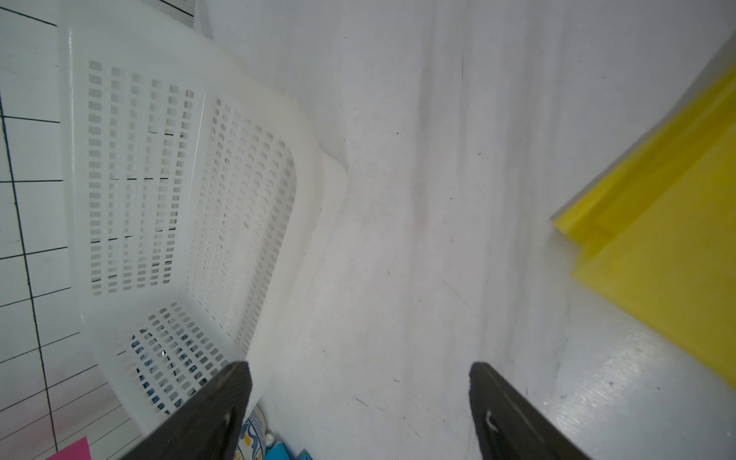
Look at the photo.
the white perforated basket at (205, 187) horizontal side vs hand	left
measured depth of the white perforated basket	32.5 cm
